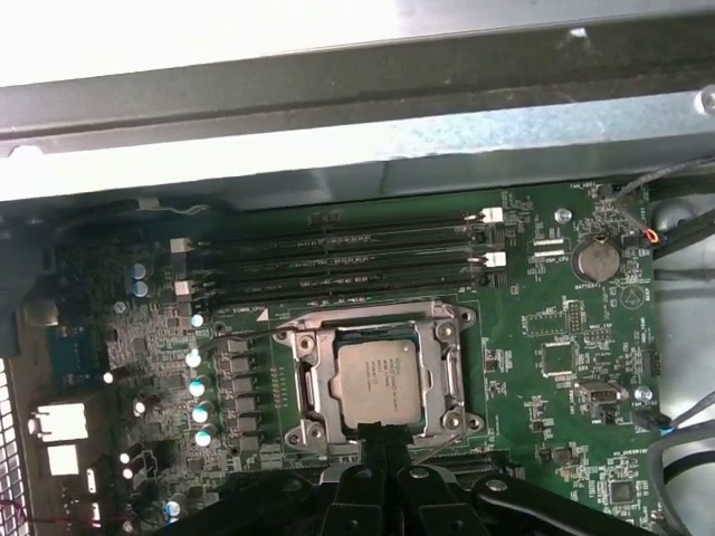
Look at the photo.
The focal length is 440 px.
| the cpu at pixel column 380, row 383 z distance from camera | 22.2 cm |
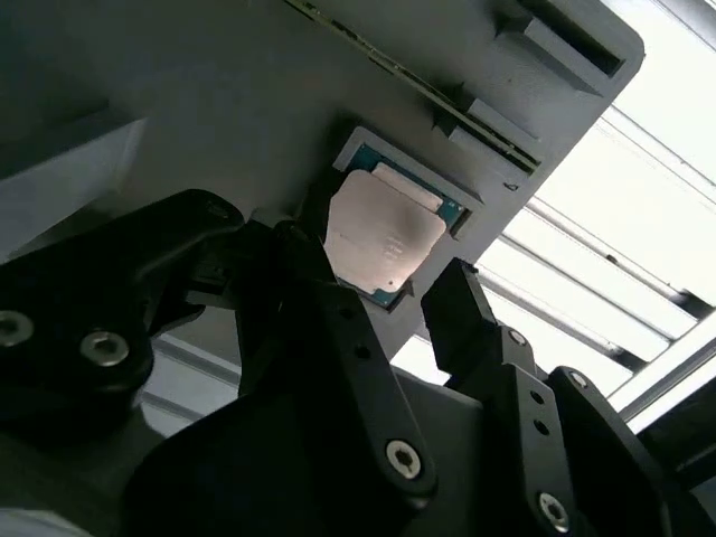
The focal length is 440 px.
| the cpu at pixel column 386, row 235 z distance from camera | 16.9 cm |
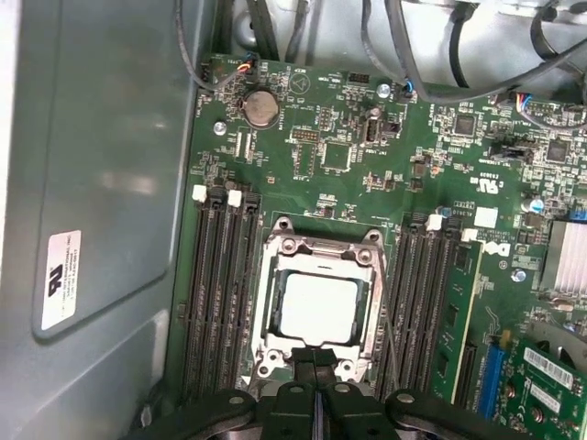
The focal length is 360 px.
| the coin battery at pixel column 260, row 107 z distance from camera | 21.5 cm |
